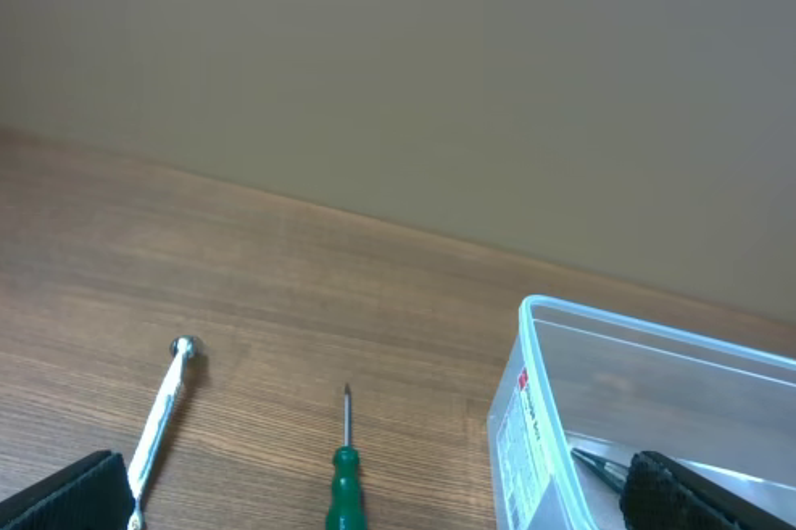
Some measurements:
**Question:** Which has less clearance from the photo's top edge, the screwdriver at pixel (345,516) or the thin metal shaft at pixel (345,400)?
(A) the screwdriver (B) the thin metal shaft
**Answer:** B

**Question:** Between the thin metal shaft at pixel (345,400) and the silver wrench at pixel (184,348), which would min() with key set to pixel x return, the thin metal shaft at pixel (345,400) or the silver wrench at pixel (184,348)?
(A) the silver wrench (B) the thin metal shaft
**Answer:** A

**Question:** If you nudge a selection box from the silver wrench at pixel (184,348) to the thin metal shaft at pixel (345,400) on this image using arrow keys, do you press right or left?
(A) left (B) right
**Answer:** B

